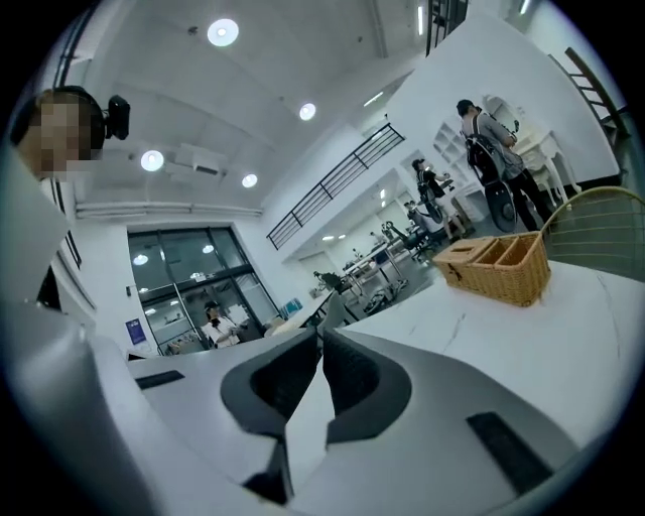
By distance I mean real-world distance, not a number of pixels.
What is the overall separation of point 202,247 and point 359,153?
6.030m

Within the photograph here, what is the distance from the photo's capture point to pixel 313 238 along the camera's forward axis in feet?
18.994

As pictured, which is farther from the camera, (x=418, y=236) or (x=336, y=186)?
(x=336, y=186)

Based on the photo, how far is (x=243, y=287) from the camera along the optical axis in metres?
4.628

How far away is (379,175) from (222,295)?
580.6 centimetres

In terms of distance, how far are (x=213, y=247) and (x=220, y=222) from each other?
0.992 meters

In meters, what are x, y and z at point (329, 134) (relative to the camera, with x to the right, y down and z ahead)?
(0.228, -4.372, 4.670)

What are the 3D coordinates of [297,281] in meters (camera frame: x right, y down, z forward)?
(-1.052, 1.122, 6.311)

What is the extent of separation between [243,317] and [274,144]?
6.153 meters

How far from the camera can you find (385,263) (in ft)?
10.341

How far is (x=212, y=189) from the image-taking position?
4.840 meters

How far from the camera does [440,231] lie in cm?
304.0

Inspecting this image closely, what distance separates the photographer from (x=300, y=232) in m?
5.597

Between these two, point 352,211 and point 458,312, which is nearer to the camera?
point 458,312

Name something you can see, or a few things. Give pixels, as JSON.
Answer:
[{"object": "basket", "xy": [497, 268]}]

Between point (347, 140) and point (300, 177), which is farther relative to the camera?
point (300, 177)

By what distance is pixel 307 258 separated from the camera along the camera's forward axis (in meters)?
7.435

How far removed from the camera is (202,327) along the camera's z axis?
9.391 ft
